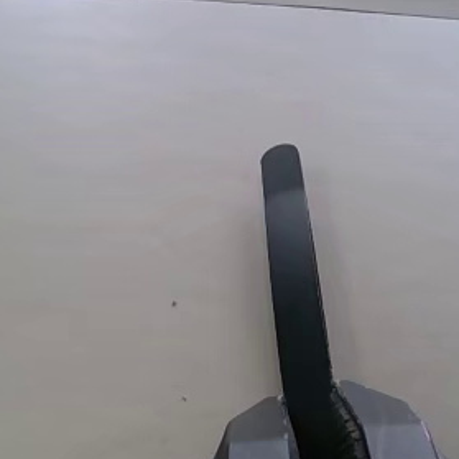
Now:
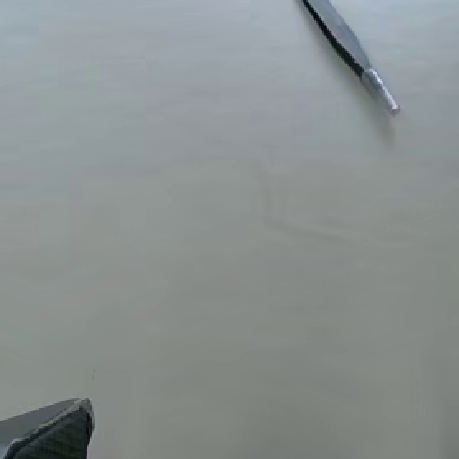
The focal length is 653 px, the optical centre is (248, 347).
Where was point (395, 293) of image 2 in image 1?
out of view
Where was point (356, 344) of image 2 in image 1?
out of view
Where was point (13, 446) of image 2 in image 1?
on the gripper
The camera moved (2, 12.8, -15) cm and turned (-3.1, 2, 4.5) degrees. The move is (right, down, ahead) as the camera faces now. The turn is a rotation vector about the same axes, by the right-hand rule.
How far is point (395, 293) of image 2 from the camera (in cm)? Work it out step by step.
In image 1: out of view, so can't triangulate
Depth: about 15.9 cm
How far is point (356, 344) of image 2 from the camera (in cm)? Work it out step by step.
In image 1: out of view, so can't triangulate
Depth: about 15.1 cm
